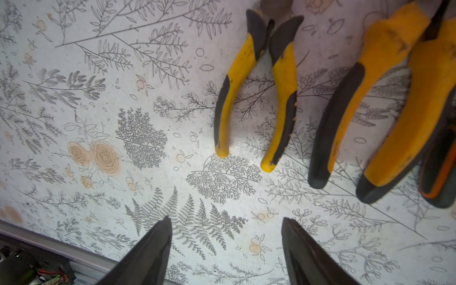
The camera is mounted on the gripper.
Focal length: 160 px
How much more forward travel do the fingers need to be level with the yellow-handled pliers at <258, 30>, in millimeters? 53
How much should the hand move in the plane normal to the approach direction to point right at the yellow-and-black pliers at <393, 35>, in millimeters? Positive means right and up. 84, 96
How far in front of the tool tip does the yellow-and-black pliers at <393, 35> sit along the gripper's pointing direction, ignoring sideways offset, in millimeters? 31
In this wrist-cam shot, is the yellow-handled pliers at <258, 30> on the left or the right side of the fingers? right
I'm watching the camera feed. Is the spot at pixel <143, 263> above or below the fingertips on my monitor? below
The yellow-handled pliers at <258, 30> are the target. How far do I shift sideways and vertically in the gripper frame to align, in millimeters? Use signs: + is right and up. 20, 100
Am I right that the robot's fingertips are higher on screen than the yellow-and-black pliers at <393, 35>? no
